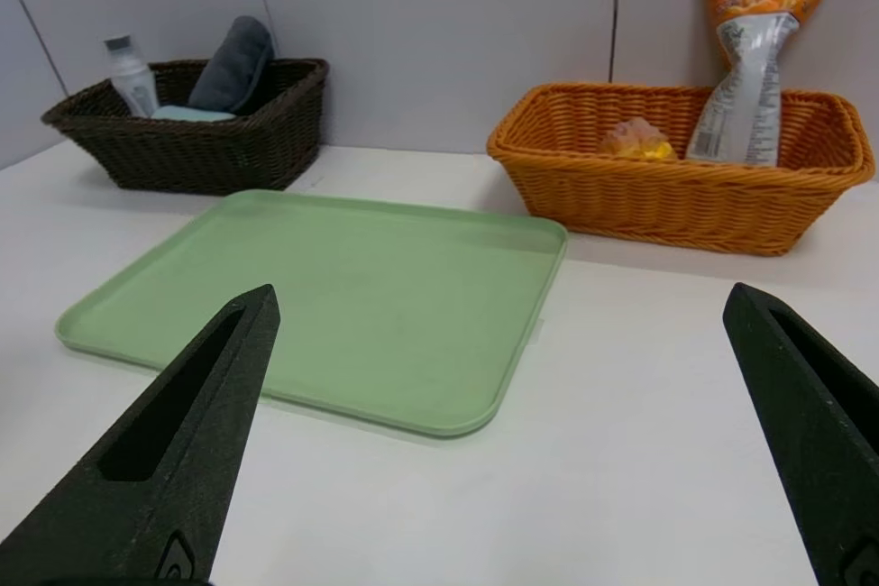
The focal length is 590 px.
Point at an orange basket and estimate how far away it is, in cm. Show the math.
Pixel: (730, 208)
Edges: (500, 162), (872, 176)
Apparent size = √((872 - 500)² + (176 - 162)²) = 372 px
Actual size ≈ 26.4 cm
Distance from the camera = focal length × actual size / apparent size = 590 × 26.4 / 372 = 41.9 cm
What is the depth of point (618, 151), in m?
0.54
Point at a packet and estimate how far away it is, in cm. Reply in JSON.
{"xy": [738, 127], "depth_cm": 49.8}
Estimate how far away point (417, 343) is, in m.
0.44
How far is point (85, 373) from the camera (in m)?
0.45
